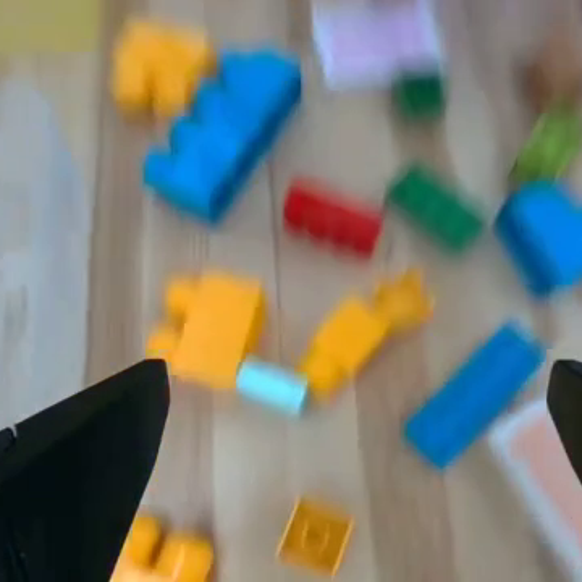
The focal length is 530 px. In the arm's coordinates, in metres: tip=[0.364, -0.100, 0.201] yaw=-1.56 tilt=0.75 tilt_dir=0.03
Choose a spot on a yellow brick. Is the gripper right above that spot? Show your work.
Yellow brick: pixel (319, 531)
Where the gripper would land: (345, 472)
Error right in the picture ≈ -0.014 m
Error up in the picture ≈ -0.031 m
Picture right, in the arm's axes = (cos(yaw), sin(yaw)) = (cos(-1.56), sin(-1.56)) = (0.011, -1.000)
Picture up, in the arm's axes = (-sin(yaw), cos(yaw)) = (1.000, 0.011)
Move = error right * picture right + error up * picture up = -0.014 * (0.011, -1.000) + (-0.031) * (1.000, 0.011) = (-0.031, 0.014) m
Target = tip + move = (0.364, -0.100) + (-0.031, 0.014) = (0.333, -0.086) m
Distance to move = sqrt((-0.031)^2 + 0.014^2) = 0.034 m
Lined up (within 0.02 m)? 0.034 >= 0.02, so no
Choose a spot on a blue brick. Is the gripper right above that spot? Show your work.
Blue brick: pixel (480, 388)
Where the gripper would land: (345, 472)
Error right in the picture ≈ 0.082 m
Error up in the picture ≈ 0.045 m
Picture right, in the arm's axes = (cos(yaw), sin(yaw)) = (cos(-1.56), sin(-1.56)) = (0.011, -1.000)
Picture up, in the arm's axes = (-sin(yaw), cos(yaw)) = (1.000, 0.011)
Move = error right * picture right + error up * picture up = 0.082 * (0.011, -1.000) + 0.045 * (1.000, 0.011) = (0.046, -0.082) m
Target = tip + move = (0.364, -0.100) + (0.046, -0.082) = (0.410, -0.182) m
Distance to move = sqrt(0.046^2 + (-0.082)^2) = 0.094 m
Lined up (within 0.02 m)? 0.094 >= 0.02, so no
